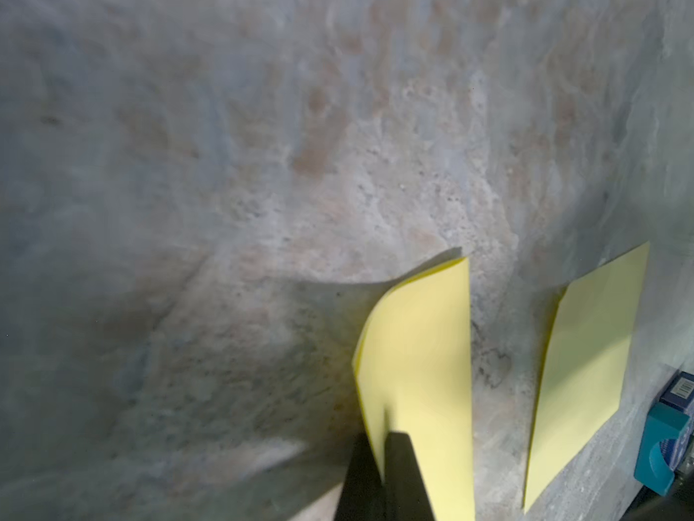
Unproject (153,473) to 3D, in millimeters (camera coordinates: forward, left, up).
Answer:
(70, 38, -39)

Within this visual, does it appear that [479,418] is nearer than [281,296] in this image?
No

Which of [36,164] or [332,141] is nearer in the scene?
[36,164]

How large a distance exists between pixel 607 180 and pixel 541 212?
5.3 centimetres

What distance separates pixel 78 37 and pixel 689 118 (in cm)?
27.4

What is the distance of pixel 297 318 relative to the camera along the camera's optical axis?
0.255ft

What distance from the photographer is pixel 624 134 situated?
5.45 inches

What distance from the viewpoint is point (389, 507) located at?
6.7cm

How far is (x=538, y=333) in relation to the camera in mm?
137

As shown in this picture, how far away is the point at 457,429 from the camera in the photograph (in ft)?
0.385

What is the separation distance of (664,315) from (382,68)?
0.983 feet

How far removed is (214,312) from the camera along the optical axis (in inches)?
2.70

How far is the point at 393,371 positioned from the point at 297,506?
0.135 ft

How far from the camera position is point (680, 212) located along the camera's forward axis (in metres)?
0.203

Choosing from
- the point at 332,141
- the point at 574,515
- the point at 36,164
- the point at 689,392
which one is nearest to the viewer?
the point at 36,164

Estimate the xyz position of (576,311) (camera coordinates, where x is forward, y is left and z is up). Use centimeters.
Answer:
(15.1, -11.3, -2.4)

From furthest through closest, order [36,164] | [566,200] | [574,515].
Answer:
[574,515] > [566,200] > [36,164]

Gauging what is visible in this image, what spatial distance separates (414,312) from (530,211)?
2.37 inches

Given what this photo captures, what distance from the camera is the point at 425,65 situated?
8.0 centimetres

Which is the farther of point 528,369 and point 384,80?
point 528,369

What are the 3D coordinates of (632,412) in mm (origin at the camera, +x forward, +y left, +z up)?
(246, -234, -117)

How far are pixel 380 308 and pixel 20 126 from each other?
2.81 inches

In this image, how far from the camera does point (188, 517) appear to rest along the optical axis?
0.075m
